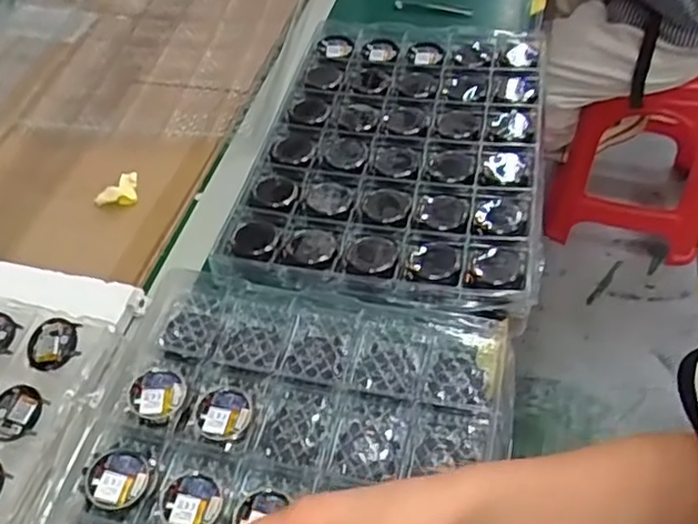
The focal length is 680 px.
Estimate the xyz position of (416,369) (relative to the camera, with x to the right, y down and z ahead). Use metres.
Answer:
(0.055, 0.087, 0.552)

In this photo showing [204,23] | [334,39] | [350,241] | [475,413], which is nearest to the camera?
[475,413]

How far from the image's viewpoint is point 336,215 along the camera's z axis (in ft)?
2.251

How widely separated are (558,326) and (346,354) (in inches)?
39.51

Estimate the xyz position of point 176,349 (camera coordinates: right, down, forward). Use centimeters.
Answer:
(-14.4, 7.3, 57.3)

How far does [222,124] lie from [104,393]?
38.9cm

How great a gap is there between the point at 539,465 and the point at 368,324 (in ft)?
0.685

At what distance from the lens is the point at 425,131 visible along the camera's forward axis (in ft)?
2.510

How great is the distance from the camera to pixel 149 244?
29.16 inches

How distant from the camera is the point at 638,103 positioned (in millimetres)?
1305

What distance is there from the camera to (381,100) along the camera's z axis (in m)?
0.803

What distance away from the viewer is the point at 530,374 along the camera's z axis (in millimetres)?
1404

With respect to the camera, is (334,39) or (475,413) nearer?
(475,413)

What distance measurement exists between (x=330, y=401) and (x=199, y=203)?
12.86 inches

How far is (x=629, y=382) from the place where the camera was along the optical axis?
1.383 metres

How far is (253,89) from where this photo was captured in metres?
0.876

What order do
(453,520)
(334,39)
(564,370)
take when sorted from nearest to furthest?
(453,520) → (334,39) → (564,370)

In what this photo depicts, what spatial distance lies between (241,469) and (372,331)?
0.500 feet

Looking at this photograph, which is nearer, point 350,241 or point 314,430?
point 314,430

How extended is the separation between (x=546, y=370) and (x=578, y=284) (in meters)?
0.233

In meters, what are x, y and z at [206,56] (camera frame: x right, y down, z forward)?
(-0.197, -0.286, 0.947)

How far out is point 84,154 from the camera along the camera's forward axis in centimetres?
80.1

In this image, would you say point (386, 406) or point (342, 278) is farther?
point (342, 278)
